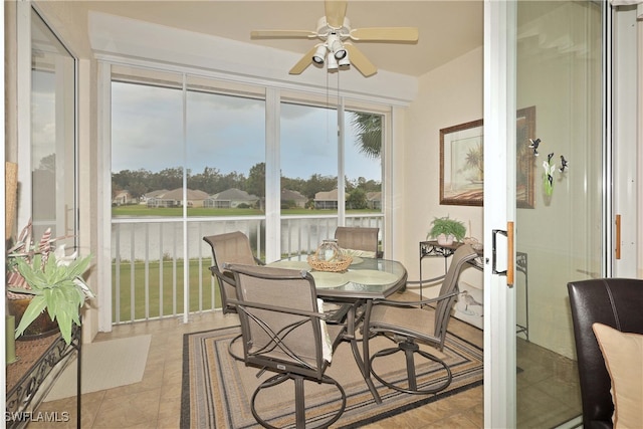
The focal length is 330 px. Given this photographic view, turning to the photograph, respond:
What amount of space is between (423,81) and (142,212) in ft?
12.3

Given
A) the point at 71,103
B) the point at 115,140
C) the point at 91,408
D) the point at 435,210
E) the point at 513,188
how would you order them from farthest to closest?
the point at 435,210, the point at 115,140, the point at 71,103, the point at 91,408, the point at 513,188

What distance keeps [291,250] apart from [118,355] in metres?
2.20

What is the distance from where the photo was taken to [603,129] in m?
1.77

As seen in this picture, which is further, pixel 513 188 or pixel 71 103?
pixel 71 103

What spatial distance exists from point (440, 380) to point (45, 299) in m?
2.33

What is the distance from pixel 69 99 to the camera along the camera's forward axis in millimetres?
2619

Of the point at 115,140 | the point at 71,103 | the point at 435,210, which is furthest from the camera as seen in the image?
the point at 435,210

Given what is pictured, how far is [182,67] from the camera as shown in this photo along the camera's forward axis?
3.38 m

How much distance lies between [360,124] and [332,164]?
73 cm

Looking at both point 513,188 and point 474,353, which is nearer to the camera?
point 513,188

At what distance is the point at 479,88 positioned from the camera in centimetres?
353

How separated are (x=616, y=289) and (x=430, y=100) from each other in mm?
3436

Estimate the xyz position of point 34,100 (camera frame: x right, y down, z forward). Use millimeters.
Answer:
(-1641, -650, 1898)

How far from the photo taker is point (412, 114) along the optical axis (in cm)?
455

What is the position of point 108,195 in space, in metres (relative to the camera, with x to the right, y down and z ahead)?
(-2.08, -0.19, 3.23)

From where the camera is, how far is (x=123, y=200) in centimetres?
335

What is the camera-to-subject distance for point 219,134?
3.76 m

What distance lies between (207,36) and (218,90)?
0.55 metres

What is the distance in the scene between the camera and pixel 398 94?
4.38 m

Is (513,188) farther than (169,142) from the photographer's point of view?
No

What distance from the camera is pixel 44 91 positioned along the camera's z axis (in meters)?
2.06

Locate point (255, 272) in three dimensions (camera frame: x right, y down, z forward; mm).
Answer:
(-327, 290, 1648)
